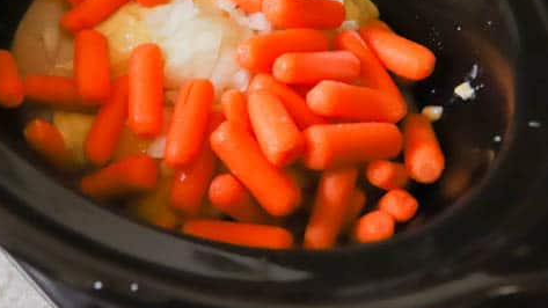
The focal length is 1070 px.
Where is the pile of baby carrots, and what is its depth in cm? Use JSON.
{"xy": [255, 125], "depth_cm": 51.3}
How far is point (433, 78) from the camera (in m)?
0.571
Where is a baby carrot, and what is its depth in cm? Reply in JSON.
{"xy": [239, 233], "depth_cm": 49.5}
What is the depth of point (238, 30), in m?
0.579
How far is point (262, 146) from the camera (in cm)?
50.7
